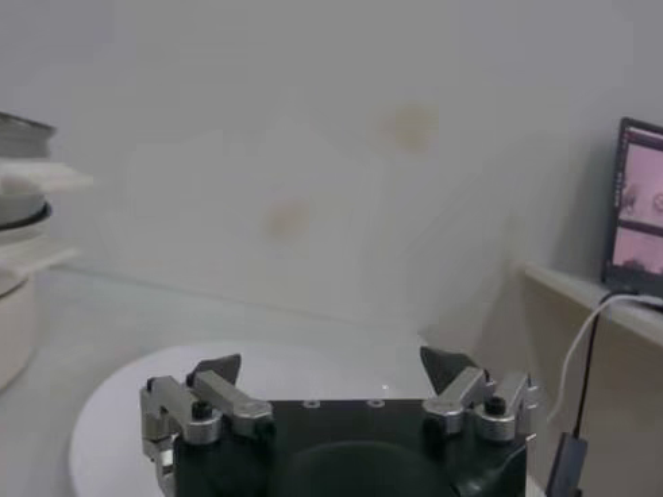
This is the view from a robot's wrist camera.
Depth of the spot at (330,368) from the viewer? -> 51.0 cm
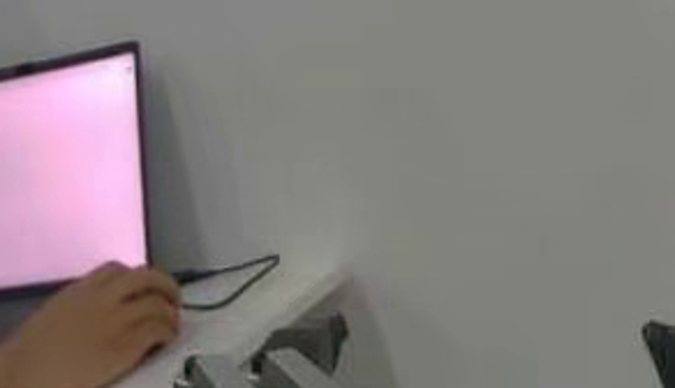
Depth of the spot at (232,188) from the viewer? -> 82.4 cm
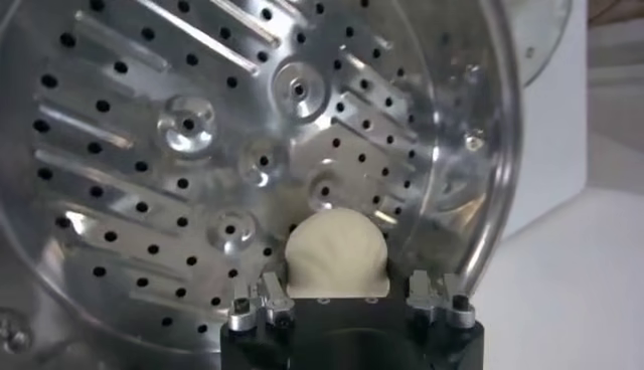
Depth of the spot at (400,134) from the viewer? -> 25.3 cm
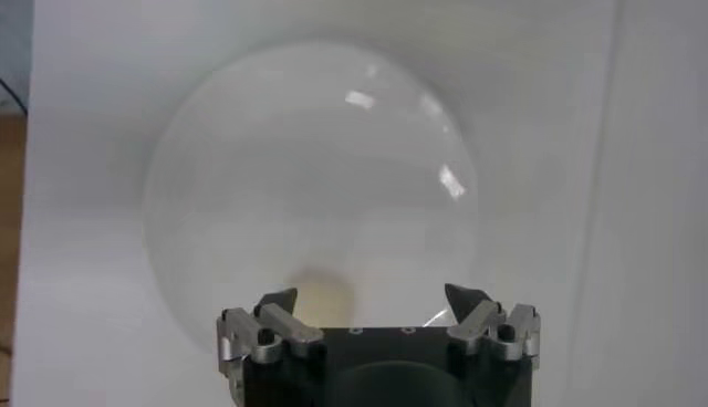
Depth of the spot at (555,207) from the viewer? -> 44.8 cm
